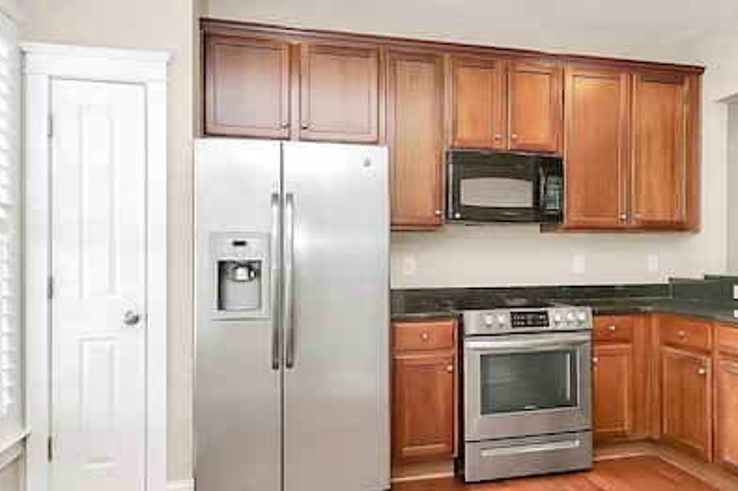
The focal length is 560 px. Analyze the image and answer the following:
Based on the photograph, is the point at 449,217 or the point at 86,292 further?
the point at 449,217

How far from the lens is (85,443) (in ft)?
9.04

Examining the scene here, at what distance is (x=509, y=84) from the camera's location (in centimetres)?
345

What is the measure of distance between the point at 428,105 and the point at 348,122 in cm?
50

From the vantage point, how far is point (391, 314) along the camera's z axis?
3062 millimetres

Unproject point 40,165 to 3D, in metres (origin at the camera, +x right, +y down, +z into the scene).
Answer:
(-1.45, -0.36, 2.74)

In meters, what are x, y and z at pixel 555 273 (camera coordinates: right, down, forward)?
(1.32, 0.20, 3.82)

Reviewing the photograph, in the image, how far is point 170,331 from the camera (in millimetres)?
2815

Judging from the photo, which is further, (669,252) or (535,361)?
(669,252)

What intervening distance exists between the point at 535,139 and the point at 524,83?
0.35 metres

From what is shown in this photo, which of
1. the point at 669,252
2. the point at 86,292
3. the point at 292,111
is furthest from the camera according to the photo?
the point at 669,252

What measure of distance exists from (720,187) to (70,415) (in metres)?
4.00

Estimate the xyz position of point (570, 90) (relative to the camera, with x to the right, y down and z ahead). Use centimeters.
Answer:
(130, -99, 351)

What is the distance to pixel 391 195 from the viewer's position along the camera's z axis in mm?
3319

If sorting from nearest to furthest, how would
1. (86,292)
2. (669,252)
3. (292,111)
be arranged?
1. (86,292)
2. (292,111)
3. (669,252)

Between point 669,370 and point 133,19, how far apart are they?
341 centimetres

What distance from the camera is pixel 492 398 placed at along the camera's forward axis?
307 cm

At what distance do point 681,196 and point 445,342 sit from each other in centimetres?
198

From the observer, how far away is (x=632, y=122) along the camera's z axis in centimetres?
357

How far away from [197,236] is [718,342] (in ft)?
8.78

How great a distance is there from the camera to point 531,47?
373 centimetres

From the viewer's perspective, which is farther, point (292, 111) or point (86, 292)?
point (292, 111)

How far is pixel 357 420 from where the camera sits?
9.19 ft
